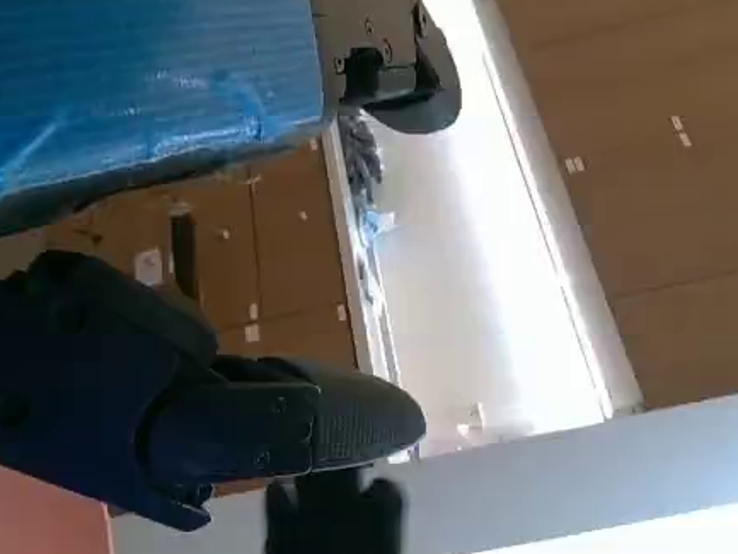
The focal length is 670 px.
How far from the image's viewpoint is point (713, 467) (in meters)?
0.93

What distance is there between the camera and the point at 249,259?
6.866 ft

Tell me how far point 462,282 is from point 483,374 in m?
0.34

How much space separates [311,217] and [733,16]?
1484mm

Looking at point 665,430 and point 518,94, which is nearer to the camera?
point 665,430

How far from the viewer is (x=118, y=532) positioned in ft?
3.41

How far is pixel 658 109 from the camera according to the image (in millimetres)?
2037

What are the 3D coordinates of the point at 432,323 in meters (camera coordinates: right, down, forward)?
(0.214, 0.157, 2.297)

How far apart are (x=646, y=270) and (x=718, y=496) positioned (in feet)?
3.25

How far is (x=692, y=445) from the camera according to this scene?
0.95 m

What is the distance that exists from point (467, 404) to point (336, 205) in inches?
29.99

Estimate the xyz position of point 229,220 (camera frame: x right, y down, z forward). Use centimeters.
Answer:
(-45.5, -18.3, 216.3)

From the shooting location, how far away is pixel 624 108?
206.5cm

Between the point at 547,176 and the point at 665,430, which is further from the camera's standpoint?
the point at 547,176

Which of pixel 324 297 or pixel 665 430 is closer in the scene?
pixel 665 430

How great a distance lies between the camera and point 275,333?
196.9 cm

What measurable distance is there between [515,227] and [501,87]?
0.51 metres

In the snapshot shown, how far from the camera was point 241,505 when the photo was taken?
102.4 centimetres

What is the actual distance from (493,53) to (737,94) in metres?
0.84

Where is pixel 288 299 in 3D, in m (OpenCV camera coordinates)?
(-0.242, 0.067, 2.013)

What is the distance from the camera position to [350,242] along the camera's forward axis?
207.0 cm
